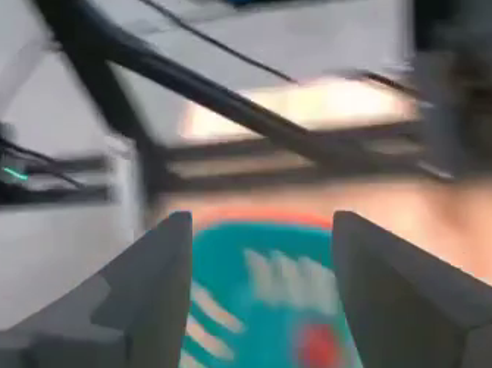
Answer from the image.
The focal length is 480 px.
<question>How far to go forward till I'm level with the tray located at x=270, y=293?</question>
<answer>26.1cm ahead.</answer>
<question>sideways move needed to align with the tray located at x=270, y=293?</question>
<answer>3.2cm to the right.</answer>
<question>Up or down, and how much, to bring the fingers in line with the tray located at x=270, y=293 in the wrist camera picture?</question>
<answer>Should be 22.4cm down.</answer>
